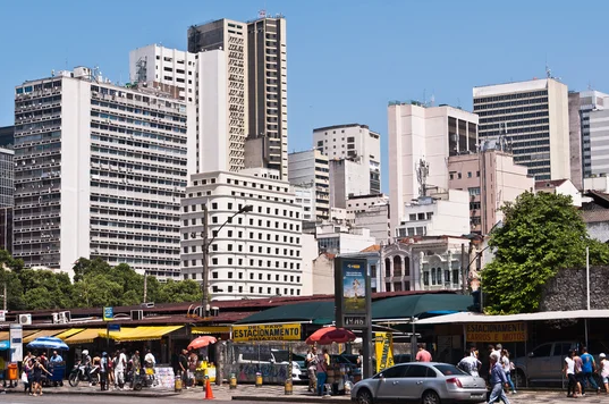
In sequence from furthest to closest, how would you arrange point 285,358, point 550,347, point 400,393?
point 285,358
point 550,347
point 400,393

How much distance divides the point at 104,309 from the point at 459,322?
22.6 m

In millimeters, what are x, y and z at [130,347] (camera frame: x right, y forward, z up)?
(-10260, 65500, -8618)

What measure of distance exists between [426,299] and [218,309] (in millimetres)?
18342

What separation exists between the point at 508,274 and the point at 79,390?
66.1ft

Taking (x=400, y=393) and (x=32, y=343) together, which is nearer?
(x=400, y=393)

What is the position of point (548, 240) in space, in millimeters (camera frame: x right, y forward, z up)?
(11765, 53537, -1834)

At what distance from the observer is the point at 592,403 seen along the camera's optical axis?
3458cm

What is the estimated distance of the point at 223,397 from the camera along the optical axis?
4312 cm

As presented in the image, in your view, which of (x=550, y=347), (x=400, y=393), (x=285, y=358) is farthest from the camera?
(x=285, y=358)

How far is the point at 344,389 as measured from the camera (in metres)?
41.0

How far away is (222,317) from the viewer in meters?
59.3

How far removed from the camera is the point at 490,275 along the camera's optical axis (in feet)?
173

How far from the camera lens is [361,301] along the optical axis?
134 ft

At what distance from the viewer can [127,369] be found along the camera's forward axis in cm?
5382

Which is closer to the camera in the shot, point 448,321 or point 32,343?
point 448,321

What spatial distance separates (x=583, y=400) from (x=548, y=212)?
2049 cm

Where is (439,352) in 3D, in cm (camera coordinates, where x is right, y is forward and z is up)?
(585, 4803, -651)

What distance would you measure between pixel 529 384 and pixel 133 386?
709 inches

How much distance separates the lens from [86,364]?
58.5 m

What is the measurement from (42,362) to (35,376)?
6236 mm

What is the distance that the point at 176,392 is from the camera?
46519 mm

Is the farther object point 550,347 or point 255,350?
point 255,350
